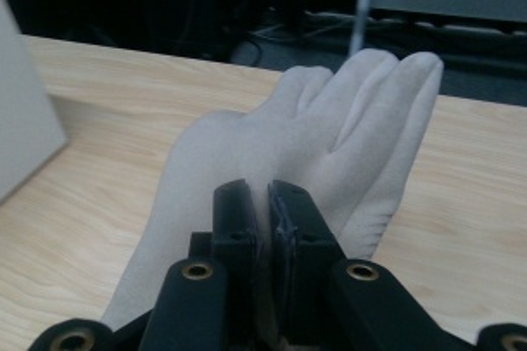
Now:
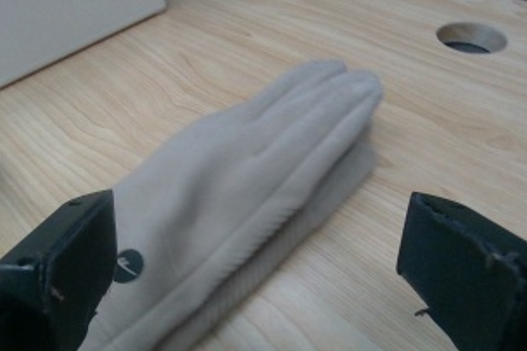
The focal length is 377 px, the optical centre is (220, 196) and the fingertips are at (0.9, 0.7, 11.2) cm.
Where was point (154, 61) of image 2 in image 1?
[75, 201]
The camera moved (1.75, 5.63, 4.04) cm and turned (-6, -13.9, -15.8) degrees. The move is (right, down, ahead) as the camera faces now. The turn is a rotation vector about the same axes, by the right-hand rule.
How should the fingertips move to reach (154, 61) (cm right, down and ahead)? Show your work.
In image 1: (75, 201)
Lens distortion: small
Without the rotation = (75, 201) rotated by (6, 13.9, 15.8) degrees = (180, 137)
Disparity in y = 137 − 61 = 76 px
Pixels from centre = 137 − 196 = -59 px
Depth = (focal length × move down − pixels from centre × move ahead) ÷ disparity = (377 × 5.63 − (-59) × 4.04) ÷ 76 = (2122.51 − (-238.36)) ÷ 76 = 2360.87 ÷ 76 = 31.1 cm
Right of the camera = (x − centre x) × depth ÷ focal length = (154 − 220) × 31.1 ÷ 377 = -5.4 cm
Down from the camera = (y − centre y) × depth ÷ focal length = (61 − 196) × 31.1 ÷ 377 = -11.1 cm
Offset = (right, down, depth) − fingertips = (-5.4, -11.1, 31.1) − (0.9, 0.7, 11.2) = (-6.3, -11.8, 19.9) cm
Between the fingers? no
